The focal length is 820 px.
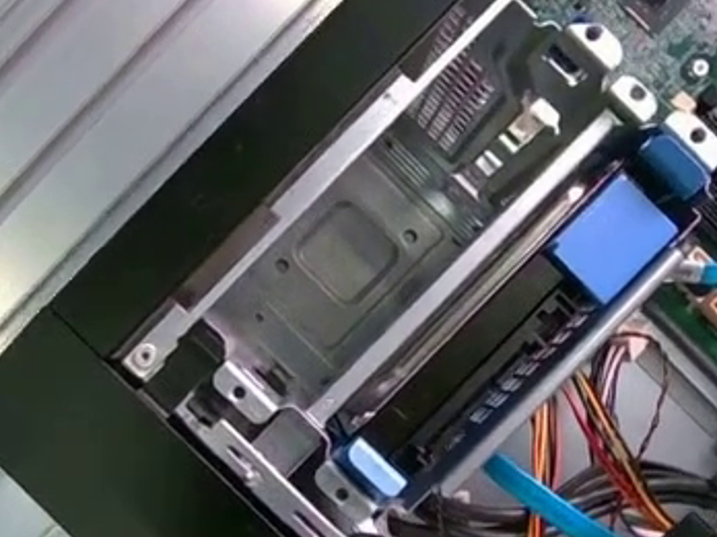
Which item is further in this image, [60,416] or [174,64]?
[174,64]

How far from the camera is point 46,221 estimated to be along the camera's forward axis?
1.187 ft

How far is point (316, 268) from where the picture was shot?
0.363 metres

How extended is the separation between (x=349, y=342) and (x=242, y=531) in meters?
0.181

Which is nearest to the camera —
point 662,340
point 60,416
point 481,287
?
point 60,416

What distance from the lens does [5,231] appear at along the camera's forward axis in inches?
14.18

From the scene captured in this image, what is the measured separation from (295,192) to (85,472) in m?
0.083

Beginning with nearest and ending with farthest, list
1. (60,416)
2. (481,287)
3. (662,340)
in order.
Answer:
(60,416) < (481,287) < (662,340)

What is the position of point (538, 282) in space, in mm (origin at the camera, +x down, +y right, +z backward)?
(4, 46, -214)

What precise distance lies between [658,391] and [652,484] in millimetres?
65

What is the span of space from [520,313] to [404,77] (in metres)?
0.066

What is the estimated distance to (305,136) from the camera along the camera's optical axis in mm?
192

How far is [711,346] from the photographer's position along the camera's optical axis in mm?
359

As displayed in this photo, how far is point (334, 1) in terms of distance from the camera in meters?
0.378

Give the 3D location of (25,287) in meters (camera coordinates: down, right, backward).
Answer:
(0.008, -0.151, -0.359)

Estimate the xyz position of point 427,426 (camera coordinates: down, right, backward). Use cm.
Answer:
(4.1, 1.8, -20.8)

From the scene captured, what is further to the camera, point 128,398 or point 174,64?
point 174,64

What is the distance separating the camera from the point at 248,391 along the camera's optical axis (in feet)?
0.660

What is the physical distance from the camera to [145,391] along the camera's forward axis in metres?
0.189

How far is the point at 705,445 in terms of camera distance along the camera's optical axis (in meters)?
0.365

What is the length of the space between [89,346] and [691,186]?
0.491 feet

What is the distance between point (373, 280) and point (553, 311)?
157mm

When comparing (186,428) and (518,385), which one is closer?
(186,428)
